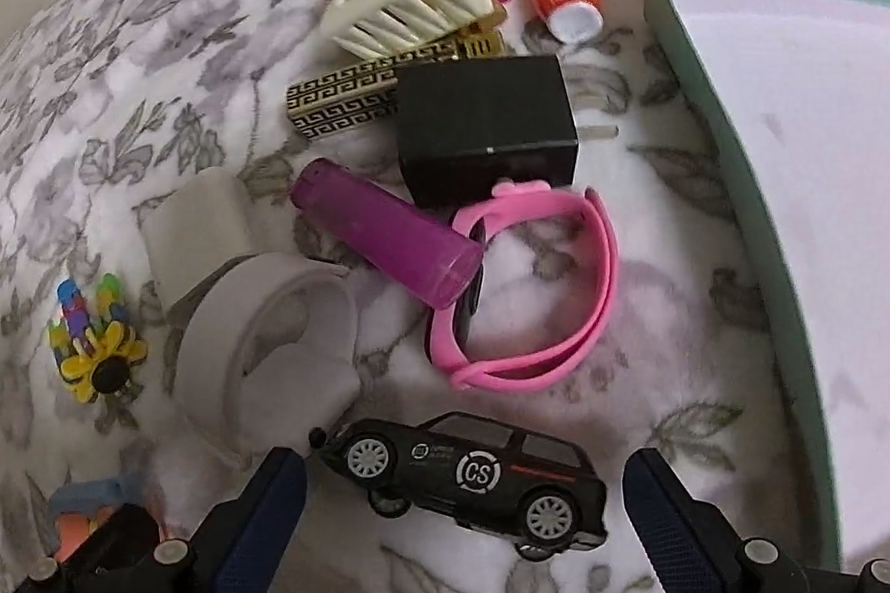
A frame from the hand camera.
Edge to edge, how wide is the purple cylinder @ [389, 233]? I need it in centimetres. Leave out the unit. 2.0
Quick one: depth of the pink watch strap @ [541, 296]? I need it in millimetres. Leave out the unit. 141
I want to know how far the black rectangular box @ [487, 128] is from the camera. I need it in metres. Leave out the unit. 0.126
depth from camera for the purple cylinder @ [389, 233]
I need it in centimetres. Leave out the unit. 13.0
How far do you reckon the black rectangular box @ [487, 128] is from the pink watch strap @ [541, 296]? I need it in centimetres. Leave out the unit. 5.1
